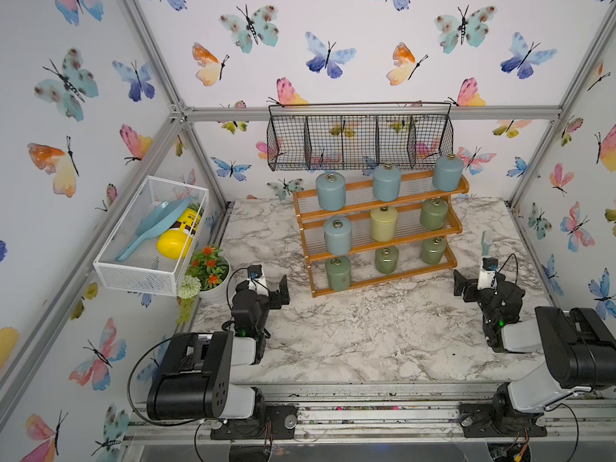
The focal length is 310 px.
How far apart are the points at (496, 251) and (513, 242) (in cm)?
8.8
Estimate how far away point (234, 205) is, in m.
1.240
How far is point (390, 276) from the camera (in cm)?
101.1
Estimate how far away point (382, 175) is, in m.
0.805
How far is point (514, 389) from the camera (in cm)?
65.0
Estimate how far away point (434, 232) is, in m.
0.929
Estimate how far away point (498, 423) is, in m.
0.685
